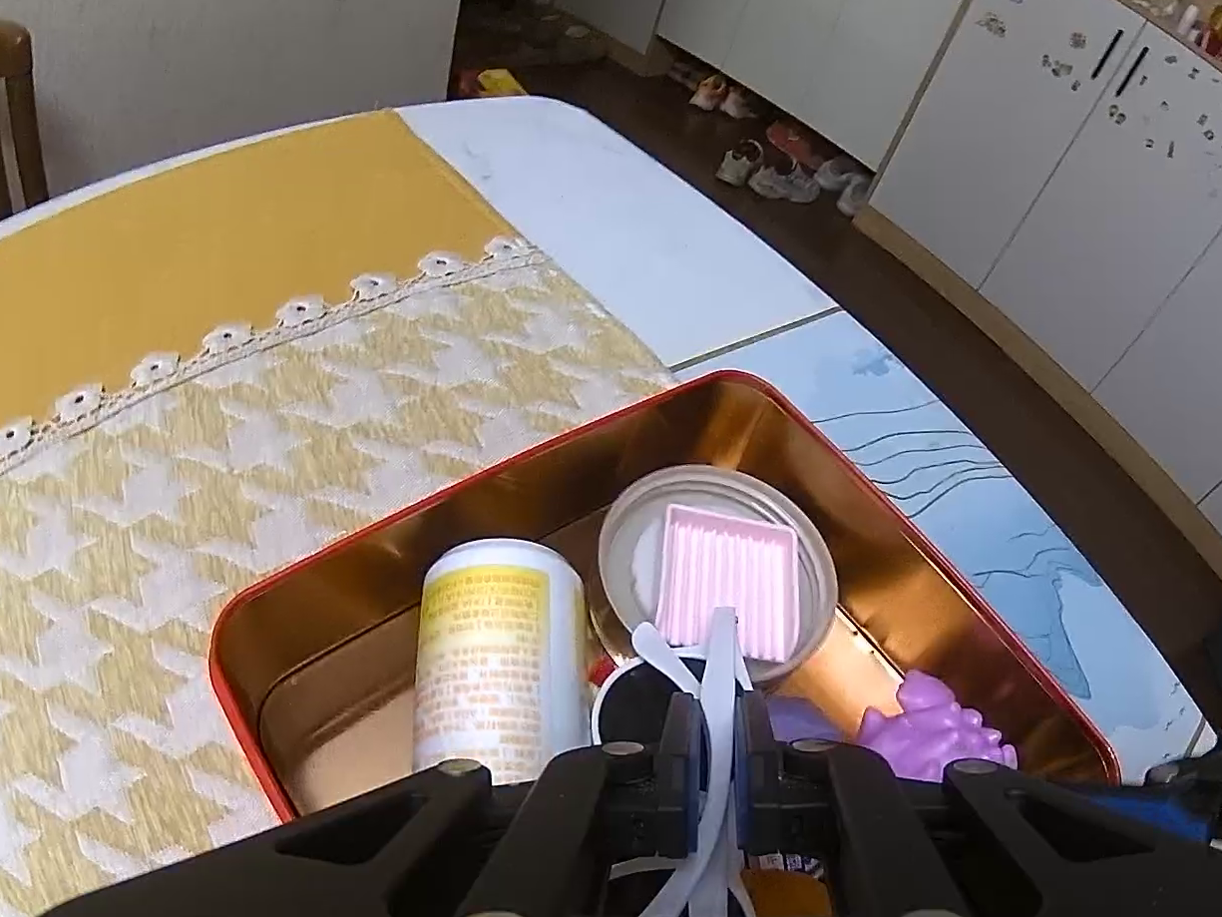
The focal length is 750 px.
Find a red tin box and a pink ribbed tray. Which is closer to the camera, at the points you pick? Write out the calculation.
Red tin box: at (484, 492), depth ≈ 18.8 cm
Pink ribbed tray: at (723, 577), depth ≈ 22.2 cm
Comparison: 18.8 < 22.2
Closer: red tin box
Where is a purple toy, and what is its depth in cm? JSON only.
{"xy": [933, 726], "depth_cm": 19.2}
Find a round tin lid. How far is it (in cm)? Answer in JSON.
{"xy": [813, 567], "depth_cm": 23.3}
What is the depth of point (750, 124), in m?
2.17
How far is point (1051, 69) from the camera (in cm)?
136.2
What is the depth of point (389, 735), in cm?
19.2
